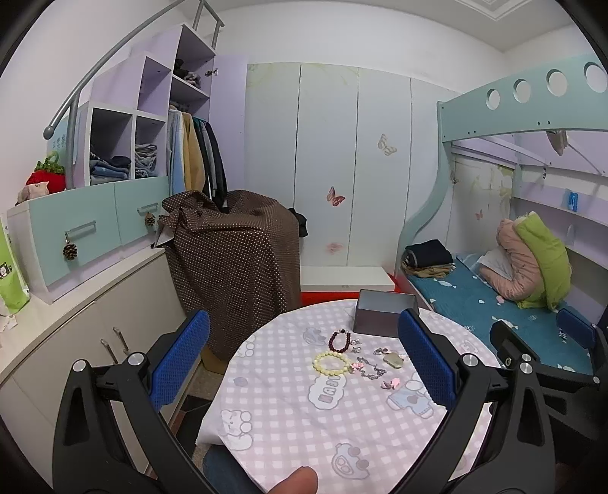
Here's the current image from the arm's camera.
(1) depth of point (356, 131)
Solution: 140 cm
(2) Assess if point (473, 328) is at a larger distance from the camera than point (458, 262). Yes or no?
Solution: no
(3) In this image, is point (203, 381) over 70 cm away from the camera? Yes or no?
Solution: yes
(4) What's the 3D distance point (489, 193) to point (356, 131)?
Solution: 123 cm
